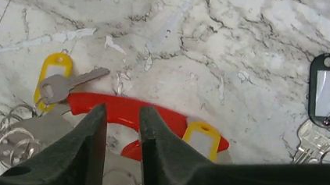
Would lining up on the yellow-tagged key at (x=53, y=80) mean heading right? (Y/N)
N
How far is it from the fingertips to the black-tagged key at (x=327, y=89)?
approx. 138 mm
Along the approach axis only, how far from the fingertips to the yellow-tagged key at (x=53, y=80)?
approx. 67 mm
